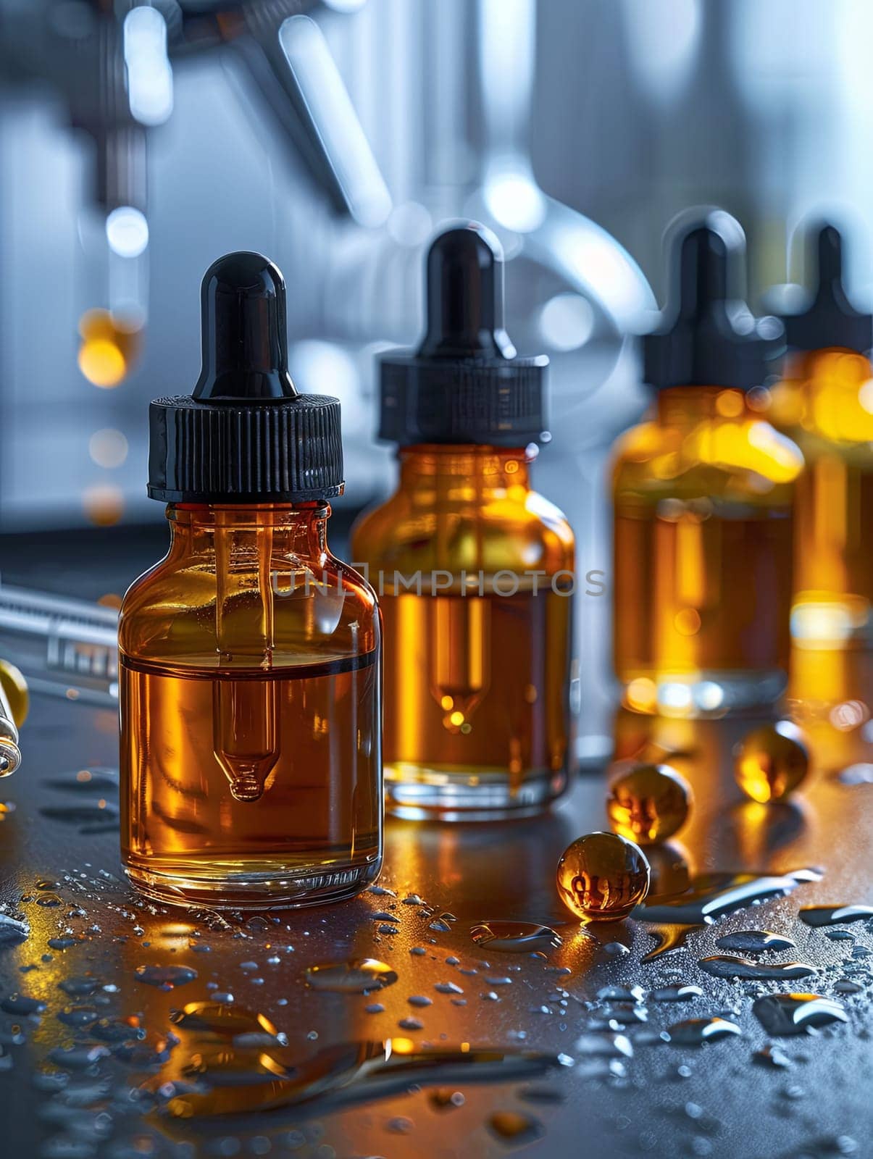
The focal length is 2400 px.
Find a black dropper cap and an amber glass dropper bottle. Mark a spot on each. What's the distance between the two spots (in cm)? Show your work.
Black dropper cap: pixel (243, 405), depth ≈ 29.1 cm
Amber glass dropper bottle: pixel (249, 637), depth ≈ 29.6 cm
Difference across the image ≈ 2.8 cm
Depth difference = 29.6 - 29.1 = 0.5 cm
Straight-line distance = sqrt(difference across the image^2 + depth difference^2) = sqrt(2.8^2 + 0.5^2) = 2.8 cm
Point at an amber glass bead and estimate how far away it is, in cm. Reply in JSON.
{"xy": [602, 876], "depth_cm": 29.6}
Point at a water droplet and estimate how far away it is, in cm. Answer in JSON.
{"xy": [722, 896], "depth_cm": 30.8}
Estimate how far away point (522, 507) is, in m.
0.34
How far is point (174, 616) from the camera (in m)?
0.30
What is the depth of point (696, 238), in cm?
39.2
